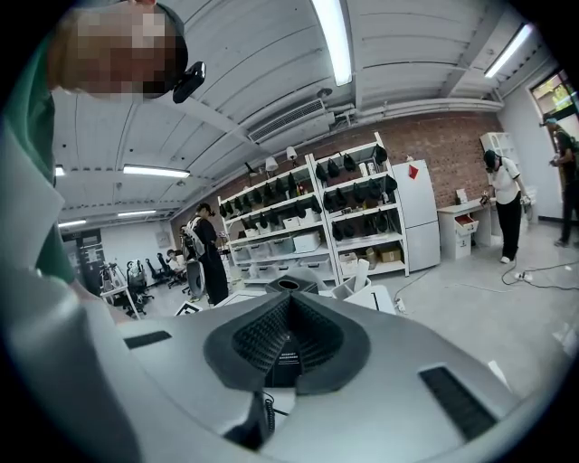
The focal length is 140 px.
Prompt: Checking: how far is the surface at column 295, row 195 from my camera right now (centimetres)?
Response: That's 215.8 cm.

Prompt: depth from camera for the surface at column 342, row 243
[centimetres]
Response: I'd estimate 192.2 cm.

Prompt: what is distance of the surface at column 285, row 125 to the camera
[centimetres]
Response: Close to 188.5 cm.

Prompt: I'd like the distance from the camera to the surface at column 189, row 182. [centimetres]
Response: Its depth is about 327.5 cm.

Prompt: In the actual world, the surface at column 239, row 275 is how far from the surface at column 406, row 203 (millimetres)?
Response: 2885 mm or so.

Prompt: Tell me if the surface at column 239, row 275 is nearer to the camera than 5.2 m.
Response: Yes

